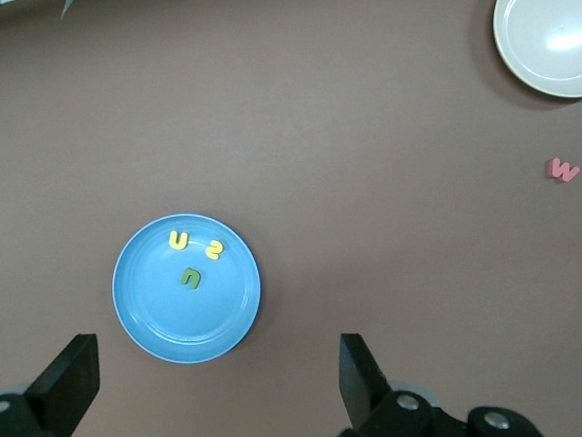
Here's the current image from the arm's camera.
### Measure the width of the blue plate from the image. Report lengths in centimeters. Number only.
19.9

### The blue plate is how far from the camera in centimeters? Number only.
56.0

